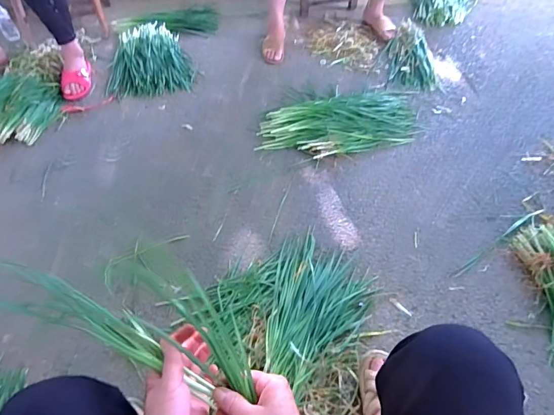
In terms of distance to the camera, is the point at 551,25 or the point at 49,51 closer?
the point at 49,51

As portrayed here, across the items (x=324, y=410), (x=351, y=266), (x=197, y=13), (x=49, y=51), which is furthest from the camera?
(x=197, y=13)

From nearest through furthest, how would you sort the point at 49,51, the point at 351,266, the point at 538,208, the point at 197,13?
1. the point at 351,266
2. the point at 538,208
3. the point at 49,51
4. the point at 197,13

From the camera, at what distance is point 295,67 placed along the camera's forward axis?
1.50 meters

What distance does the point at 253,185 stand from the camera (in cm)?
112.0

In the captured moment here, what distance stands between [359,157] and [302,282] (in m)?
0.49

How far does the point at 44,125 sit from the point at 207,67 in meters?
0.64

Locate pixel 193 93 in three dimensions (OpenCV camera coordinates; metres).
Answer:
(-0.318, -0.433, 1.393)

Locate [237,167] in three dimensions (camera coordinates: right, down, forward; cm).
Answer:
(-12.4, -12.6, 116.3)

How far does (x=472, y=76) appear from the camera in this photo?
4.848 ft

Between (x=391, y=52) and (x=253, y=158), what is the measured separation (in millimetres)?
821

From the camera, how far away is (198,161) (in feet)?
3.87

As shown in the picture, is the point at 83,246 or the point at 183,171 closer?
the point at 83,246

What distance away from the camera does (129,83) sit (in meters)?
1.41

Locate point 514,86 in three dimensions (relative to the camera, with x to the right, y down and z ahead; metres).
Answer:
(0.927, -0.473, 1.433)

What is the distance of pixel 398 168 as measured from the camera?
115.4 cm

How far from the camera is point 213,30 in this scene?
1.69 metres

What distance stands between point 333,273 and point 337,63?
0.96 meters

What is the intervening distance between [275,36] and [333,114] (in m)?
0.53

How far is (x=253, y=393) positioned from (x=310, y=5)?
5.954 ft

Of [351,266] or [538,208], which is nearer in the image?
[351,266]

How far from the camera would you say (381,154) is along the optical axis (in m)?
1.19

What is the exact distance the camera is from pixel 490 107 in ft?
4.43
